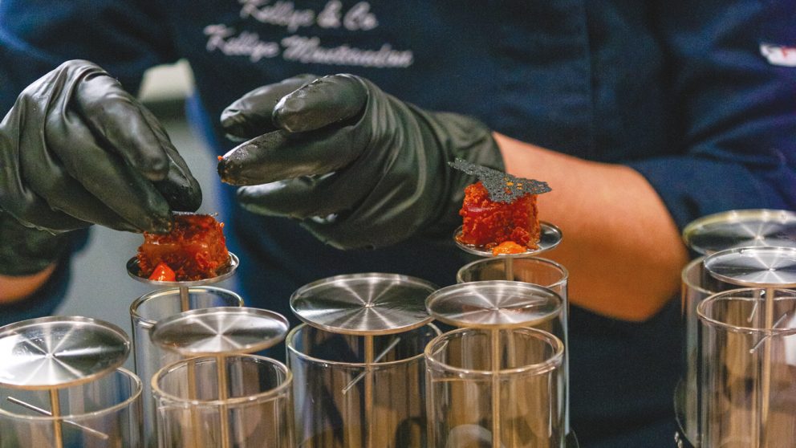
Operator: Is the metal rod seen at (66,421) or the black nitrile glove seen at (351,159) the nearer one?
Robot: metal rod
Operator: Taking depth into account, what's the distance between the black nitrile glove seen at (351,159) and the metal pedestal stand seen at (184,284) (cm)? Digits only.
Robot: 13.6
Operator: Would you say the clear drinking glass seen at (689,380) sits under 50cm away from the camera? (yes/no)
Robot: no
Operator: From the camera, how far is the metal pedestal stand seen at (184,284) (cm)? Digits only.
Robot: 71.6
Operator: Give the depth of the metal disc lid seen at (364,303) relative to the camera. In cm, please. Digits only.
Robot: 68.5
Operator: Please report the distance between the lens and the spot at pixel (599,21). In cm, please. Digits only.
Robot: 97.7
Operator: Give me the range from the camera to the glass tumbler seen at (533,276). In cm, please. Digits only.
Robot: 74.4
